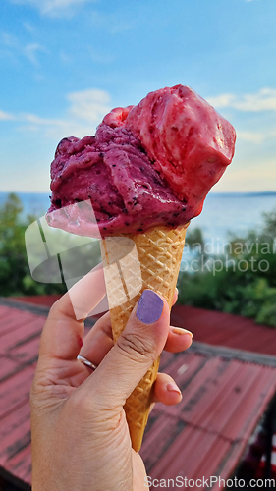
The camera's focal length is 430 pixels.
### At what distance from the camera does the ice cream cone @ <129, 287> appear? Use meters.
It's roughly 0.211 meters from the lens.

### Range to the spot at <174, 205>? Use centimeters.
19.2 centimeters.

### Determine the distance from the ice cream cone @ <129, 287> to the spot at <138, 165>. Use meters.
roughly 0.060 meters

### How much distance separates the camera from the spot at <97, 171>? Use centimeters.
Somewhere near 19.4 centimeters.

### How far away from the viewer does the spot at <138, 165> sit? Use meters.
Its depth is about 0.192 meters.

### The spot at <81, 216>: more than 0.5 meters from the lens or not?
no

